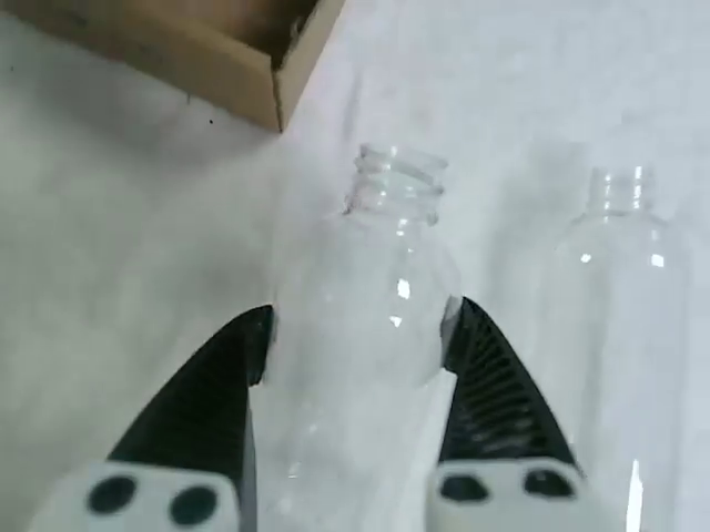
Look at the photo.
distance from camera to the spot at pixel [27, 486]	15.6 cm.
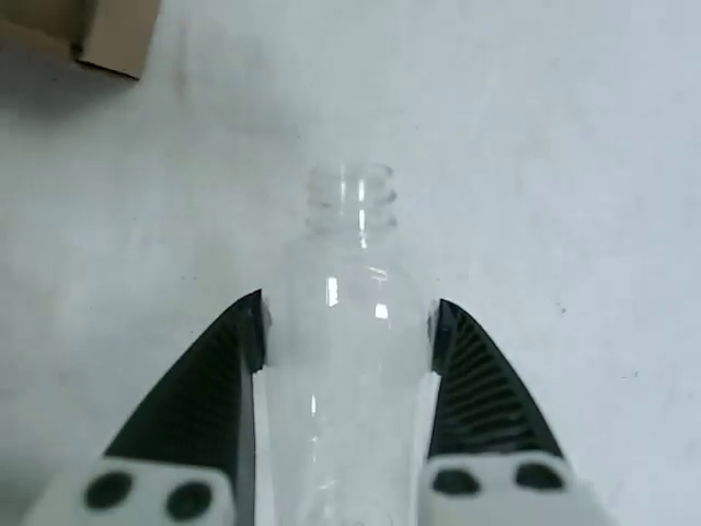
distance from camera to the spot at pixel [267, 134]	18.1 cm.
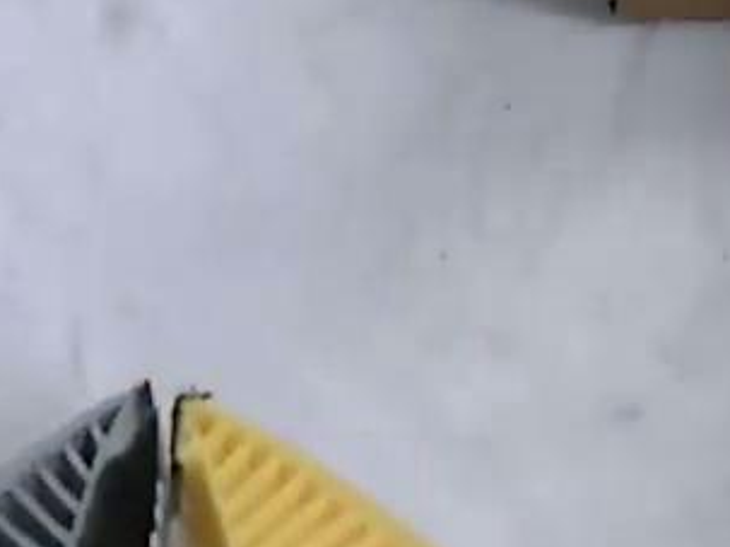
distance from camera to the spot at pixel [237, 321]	20.3 cm.
